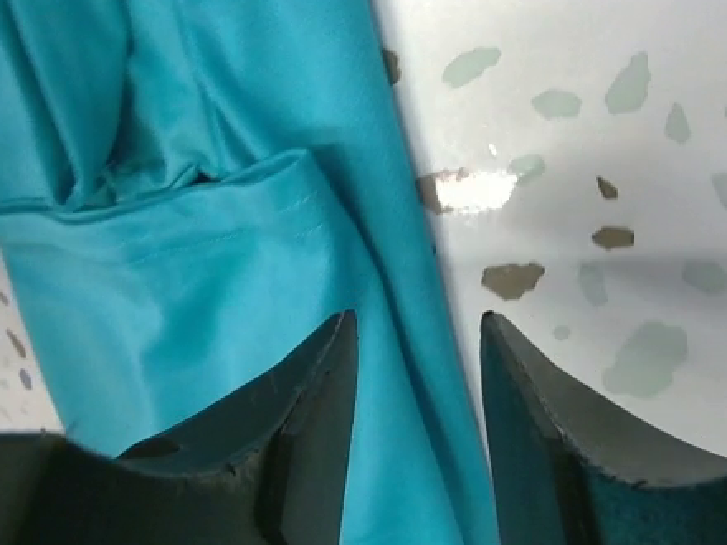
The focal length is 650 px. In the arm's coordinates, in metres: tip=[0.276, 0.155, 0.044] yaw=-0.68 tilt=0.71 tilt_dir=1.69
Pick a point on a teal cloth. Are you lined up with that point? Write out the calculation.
Teal cloth: pixel (133, 23)
Spot straight below the gripper: (490, 269)
Error right in the image ≈ -0.123 m
Error up in the image ≈ 0.060 m
Image right, in the arm's axes = (cos(yaw), sin(yaw)) = (cos(-0.68), sin(-0.68)) = (0.778, -0.629)
Image up, in the arm's axes = (-sin(yaw), cos(yaw)) = (0.629, 0.778)
Move = error right · image right + error up · image up = -0.123 · (0.778, -0.629) + 0.060 · (0.629, 0.778) = (-0.058, 0.124) m
Target = tip + move = (0.276, 0.155) + (-0.058, 0.124) = (0.218, 0.279) m
Distance to move = √((-0.058)² + 0.124²) = 0.137 m
Lined up (within 0.02 m)? 0.137 ≥ 0.02, so no
